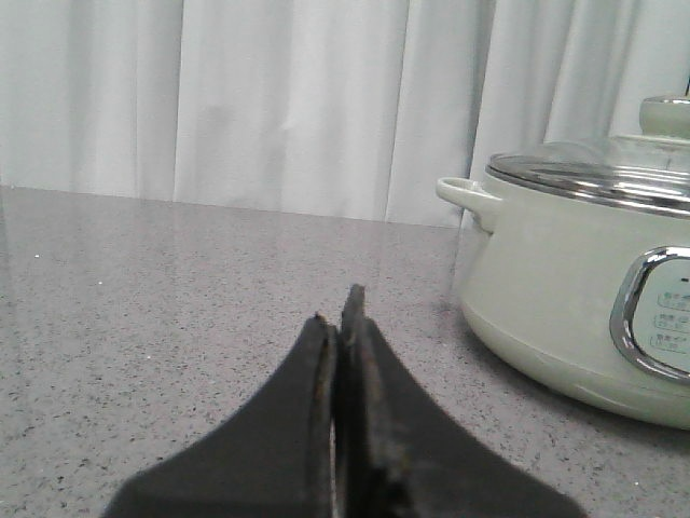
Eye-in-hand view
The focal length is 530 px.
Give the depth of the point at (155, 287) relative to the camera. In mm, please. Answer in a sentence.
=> The camera is 462 millimeters from the point at (155, 287).
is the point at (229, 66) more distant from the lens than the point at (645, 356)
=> yes
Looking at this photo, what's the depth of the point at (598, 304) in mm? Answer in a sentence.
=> I'd say 297 millimeters.
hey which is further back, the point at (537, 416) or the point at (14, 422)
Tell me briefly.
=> the point at (537, 416)
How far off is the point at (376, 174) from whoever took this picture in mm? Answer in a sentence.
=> The camera is 775 millimeters from the point at (376, 174).
